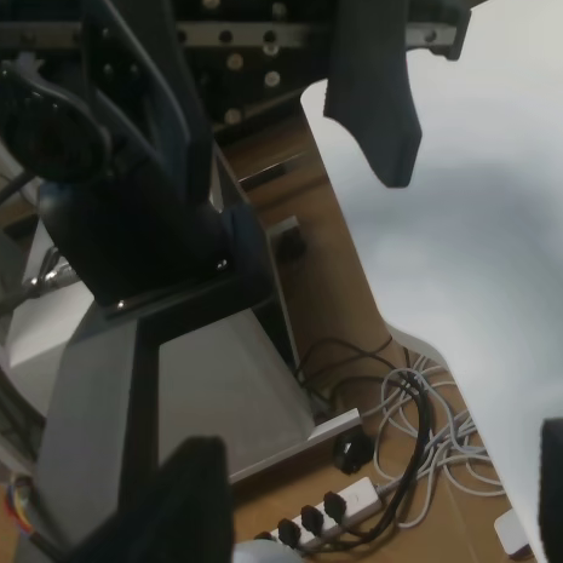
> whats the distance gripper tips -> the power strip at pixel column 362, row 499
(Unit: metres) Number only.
0.028
